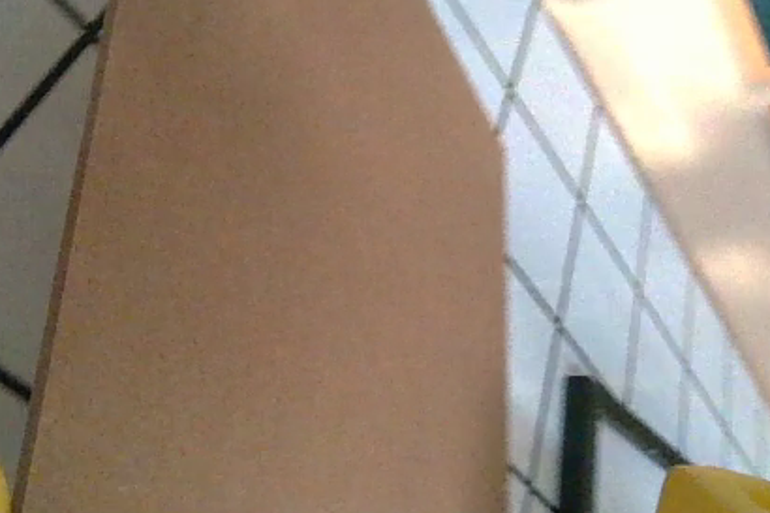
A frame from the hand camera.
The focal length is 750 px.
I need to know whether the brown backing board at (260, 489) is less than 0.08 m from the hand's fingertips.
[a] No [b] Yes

b

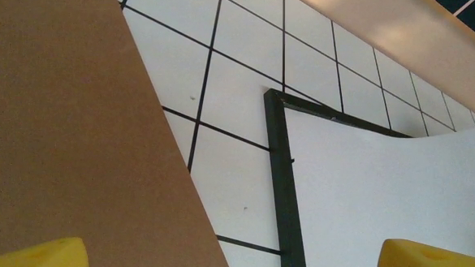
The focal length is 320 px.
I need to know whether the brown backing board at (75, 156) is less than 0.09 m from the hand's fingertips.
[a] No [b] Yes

a

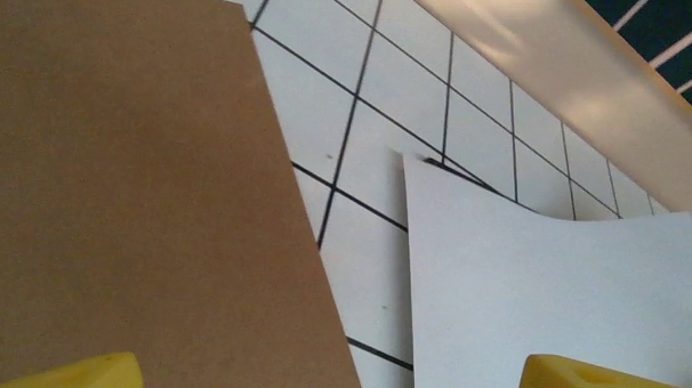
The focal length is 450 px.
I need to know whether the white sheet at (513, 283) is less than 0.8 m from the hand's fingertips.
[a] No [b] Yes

b

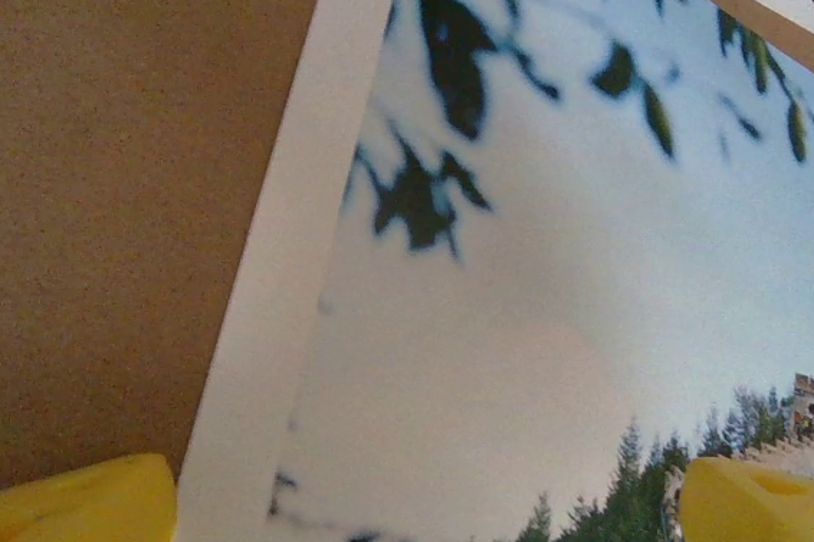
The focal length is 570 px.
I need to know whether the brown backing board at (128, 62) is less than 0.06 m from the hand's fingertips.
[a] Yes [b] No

b

